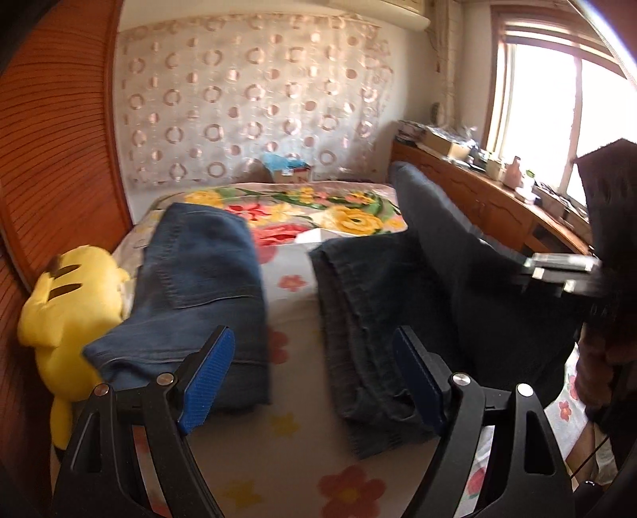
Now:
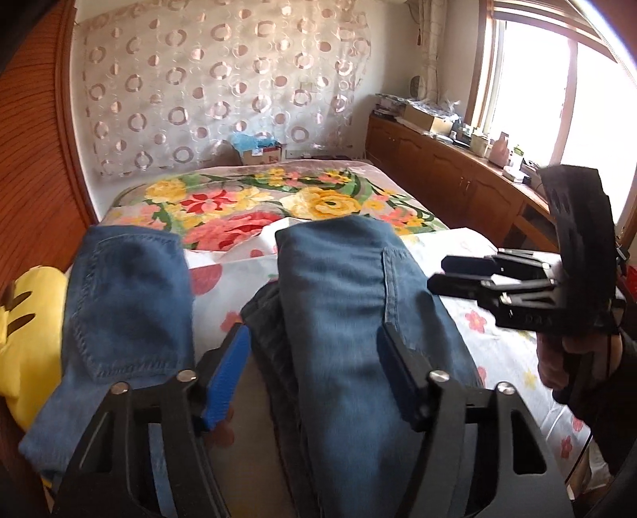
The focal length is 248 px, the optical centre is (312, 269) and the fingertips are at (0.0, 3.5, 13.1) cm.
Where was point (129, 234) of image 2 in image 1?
[208, 211]
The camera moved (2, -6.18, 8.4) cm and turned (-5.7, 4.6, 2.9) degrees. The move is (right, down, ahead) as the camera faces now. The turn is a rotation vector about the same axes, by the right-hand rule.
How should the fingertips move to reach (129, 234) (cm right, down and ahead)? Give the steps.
In image 1: (208, 211)
Lens distortion: too large to triangulate
Depth ≈ 19.5 cm
Right of the camera ≈ -18.3 cm
Down from the camera ≈ -3.5 cm
Offset = (right, down, depth) - fingertips = (-18.3, -3.5, 19.5) - (0.0, 3.5, 13.1) = (-18.3, -7.0, 6.4) cm
Would closing now pinch that exact spot? no
